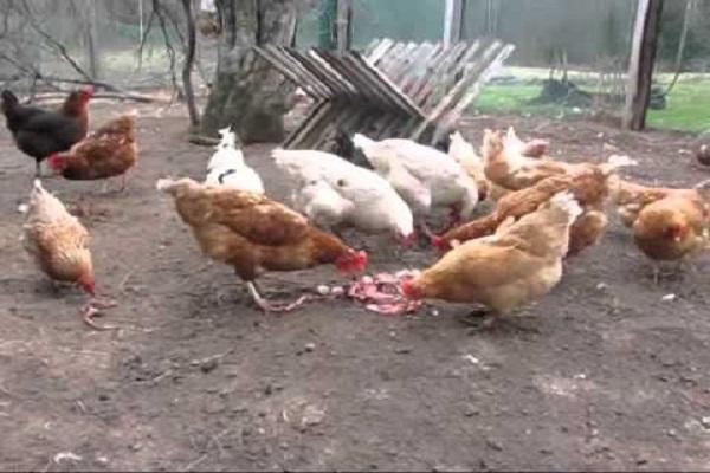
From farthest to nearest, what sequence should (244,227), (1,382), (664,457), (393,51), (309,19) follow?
1. (309,19)
2. (393,51)
3. (244,227)
4. (1,382)
5. (664,457)

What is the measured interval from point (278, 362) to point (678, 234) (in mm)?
2054

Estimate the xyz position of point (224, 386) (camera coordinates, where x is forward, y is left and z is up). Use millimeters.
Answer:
(3211, 478, -548)

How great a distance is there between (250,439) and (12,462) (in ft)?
2.38

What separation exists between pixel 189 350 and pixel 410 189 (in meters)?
1.74

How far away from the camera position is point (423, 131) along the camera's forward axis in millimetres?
6375

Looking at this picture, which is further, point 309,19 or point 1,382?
point 309,19

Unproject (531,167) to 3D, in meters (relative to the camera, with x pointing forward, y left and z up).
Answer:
(4.92, -0.99, 0.39)

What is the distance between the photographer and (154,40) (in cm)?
1070

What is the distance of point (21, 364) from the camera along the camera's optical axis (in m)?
3.40

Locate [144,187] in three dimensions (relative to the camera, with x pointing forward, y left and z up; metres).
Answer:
(6.37, 1.52, 0.36)

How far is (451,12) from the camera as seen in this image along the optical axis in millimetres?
9180

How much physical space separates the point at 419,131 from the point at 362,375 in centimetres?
338

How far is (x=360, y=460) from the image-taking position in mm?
2676

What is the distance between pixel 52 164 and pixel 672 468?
4.35 m

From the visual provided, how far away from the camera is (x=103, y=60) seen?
10719 mm

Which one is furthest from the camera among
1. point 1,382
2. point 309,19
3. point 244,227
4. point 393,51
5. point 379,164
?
point 309,19

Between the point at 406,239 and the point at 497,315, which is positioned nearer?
the point at 497,315

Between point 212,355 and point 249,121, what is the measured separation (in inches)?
189

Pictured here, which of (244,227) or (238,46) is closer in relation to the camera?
(244,227)

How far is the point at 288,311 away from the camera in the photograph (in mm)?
3871

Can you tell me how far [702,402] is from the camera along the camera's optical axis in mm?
3189

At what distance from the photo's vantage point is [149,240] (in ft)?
16.7
